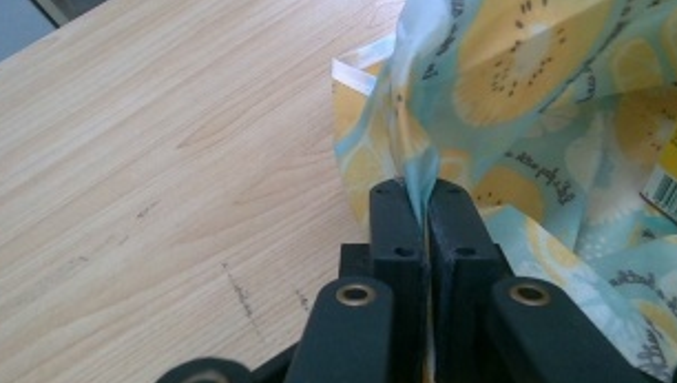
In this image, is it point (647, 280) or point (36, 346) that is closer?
point (647, 280)

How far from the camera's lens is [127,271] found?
224 mm

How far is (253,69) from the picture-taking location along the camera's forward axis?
27.8 cm

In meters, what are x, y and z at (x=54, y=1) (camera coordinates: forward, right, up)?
(1.189, -0.683, 0.459)

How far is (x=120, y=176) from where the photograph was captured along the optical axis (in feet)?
0.85

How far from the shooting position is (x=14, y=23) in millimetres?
1126

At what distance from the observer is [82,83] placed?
0.32 m

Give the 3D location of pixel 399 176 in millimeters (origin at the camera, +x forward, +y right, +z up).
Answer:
(116, 15, 4)

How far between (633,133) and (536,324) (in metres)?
0.16

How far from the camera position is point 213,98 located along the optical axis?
27.4cm

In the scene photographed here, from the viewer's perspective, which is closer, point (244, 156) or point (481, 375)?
point (481, 375)

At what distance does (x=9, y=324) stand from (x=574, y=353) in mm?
248

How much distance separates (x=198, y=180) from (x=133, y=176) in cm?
3.9

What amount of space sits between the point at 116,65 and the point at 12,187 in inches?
3.78

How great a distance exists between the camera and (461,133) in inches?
5.82

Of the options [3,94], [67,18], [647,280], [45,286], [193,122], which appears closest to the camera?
[647,280]

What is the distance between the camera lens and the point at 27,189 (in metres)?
0.27

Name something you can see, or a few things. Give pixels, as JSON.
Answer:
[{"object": "cloth", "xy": [514, 67]}]
